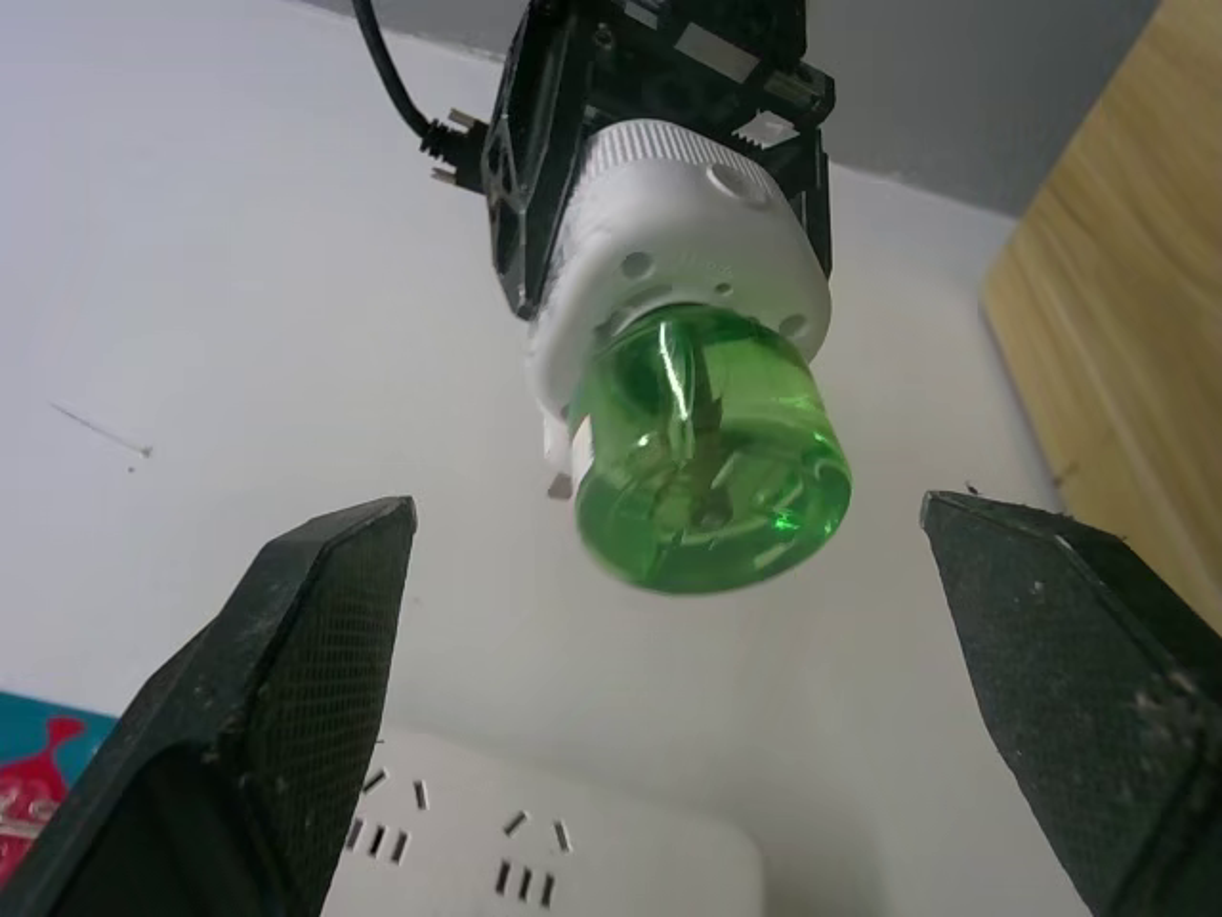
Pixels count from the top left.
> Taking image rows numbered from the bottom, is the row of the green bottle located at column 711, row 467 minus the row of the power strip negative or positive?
positive
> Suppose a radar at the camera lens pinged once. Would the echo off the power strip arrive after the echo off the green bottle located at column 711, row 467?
yes
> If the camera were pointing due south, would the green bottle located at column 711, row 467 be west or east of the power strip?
west
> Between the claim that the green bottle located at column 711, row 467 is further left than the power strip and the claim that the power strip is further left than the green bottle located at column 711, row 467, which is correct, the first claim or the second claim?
the second claim
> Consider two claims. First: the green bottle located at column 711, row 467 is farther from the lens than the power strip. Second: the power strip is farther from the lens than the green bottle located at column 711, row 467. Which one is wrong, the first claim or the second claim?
the first claim
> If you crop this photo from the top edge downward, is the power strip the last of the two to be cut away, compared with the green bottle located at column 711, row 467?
yes
